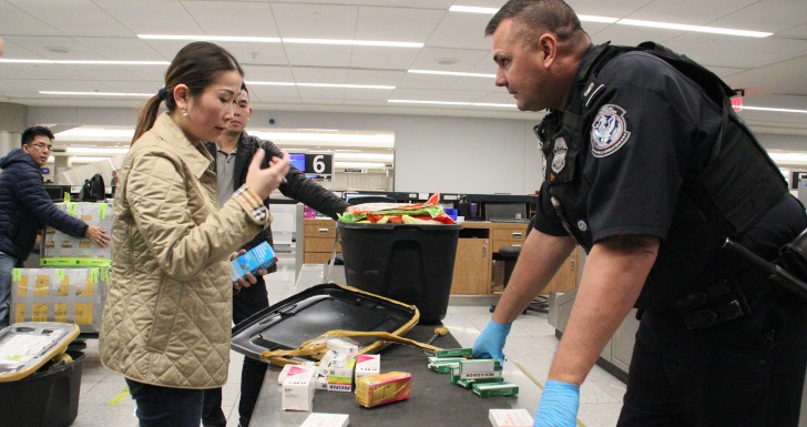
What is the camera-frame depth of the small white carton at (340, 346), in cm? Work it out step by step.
Edge pixels: (326, 344), (358, 348)
True size across the line of sight ≈ 7.6 cm
Apparent size = √((358 − 326)² + (348 − 344)²) = 32 px
Focal length ≈ 520 px
Distance = focal length × true size / apparent size = 520 × 7.6 / 32 = 123.5 cm
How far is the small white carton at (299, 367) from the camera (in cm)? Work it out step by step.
Edge pixels: (278, 376), (317, 367)
True size across the line of sight ≈ 8.4 cm
Apparent size = √((317 − 278)² + (376 − 367)²) = 40 px
Distance = focal length × true size / apparent size = 520 × 8.4 / 40 = 109.2 cm
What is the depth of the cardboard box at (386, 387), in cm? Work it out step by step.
Edge pixels: (354, 393), (411, 386)
True size across the line of sight ≈ 11.0 cm
Apparent size = √((411 − 354)² + (393 − 386)²) = 57 px
Distance = focal length × true size / apparent size = 520 × 11.0 / 57 = 100.4 cm
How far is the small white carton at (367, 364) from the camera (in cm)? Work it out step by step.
Edge pixels: (355, 366), (380, 366)
True size across the line of sight ≈ 5.4 cm
Apparent size = 380 − 355 = 25 px
Distance = focal length × true size / apparent size = 520 × 5.4 / 25 = 112.3 cm
